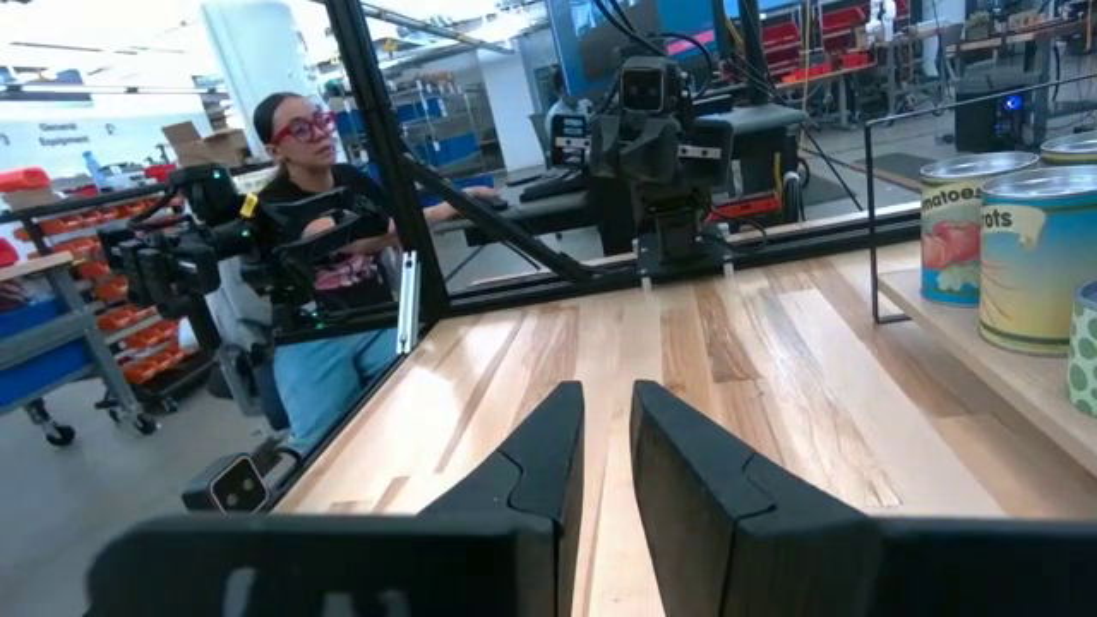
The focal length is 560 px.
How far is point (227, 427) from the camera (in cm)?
284.8
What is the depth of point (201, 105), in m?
4.364
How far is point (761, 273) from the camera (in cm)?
69.8
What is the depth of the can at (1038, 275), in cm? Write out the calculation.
Actual size ≈ 11.0 cm
Opposite edges: (1036, 353), (1041, 168)
Apparent size = √((1041 − 1036)² + (353 − 168)²) = 185 px
Depth = focal length × actual size ÷ apparent size = 560 × 11.0 ÷ 185 = 33.3 cm
